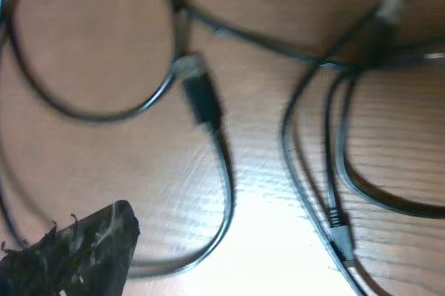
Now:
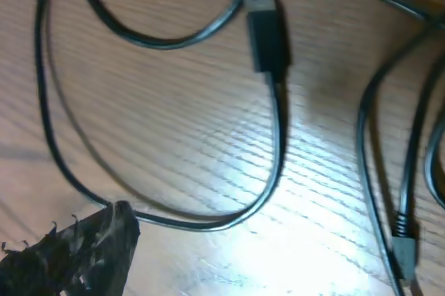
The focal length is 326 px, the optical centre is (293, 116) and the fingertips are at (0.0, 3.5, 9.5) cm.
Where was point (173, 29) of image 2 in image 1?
[119, 106]
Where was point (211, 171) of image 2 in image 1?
[175, 217]
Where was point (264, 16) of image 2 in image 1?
[195, 80]
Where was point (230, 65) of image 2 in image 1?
[174, 124]
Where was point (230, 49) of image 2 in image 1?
[172, 111]
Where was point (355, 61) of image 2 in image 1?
[272, 101]
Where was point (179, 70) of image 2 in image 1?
[130, 139]
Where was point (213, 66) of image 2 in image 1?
[160, 128]
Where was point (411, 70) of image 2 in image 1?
[313, 100]
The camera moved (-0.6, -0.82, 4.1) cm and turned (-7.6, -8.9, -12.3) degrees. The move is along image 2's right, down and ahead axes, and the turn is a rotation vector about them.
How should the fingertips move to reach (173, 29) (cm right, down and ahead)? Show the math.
Match in image 1: (119, 106)
Lens distortion: small, but the shift is too small to rely on once the turn is undone
Depth by eye: about 17.1 cm
Right of the camera = (x - centre x) * depth / focal length = (173 - 293) * 17.1 / 326 = -6.3 cm
Down from the camera = (y - centre y) * depth / focal length = (29 - 116) * 17.1 / 326 = -4.6 cm
From the fingertips = (right, down, depth) - fingertips = (-6.3, -4.6, 17.1) - (0.0, 3.5, 9.5) = (-6.3, -8.1, 7.6) cm
Is that point where the fingertips would close? no
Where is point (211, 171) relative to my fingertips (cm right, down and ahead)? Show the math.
Match in image 1: (175, 217)
Lens distortion: small
Without the rotation = (175, 217) rotated by (7.6, 8.9, 12.3) degrees = (219, 148)
Parallax in y = 148 - 171 = -23 px
Pixels from centre = 148 - 116 = 32 px
Depth = (focal length * move down - pixels from centre * move ahead) / parallax = (326 * (-0.82) - 32 * 4.1) / (-23) = (-267.32 - 131.2) / (-23) = -398.52 / (-23) = 17.3 cm
Right of the camera = (x - centre x) * depth / focal length = (211 - 293) * 17.3 / 326 = -4.4 cm
Down from the camera = (y - centre y) * depth / focal length = (171 - 116) * 17.3 / 326 = 2.9 cm
From the fingertips = (right, down, depth) - fingertips = (-4.4, 2.9, 17.3) - (0.0, 3.5, 9.5) = (-4.4, -0.6, 7.8) cm
Is that point where the fingertips would close? no
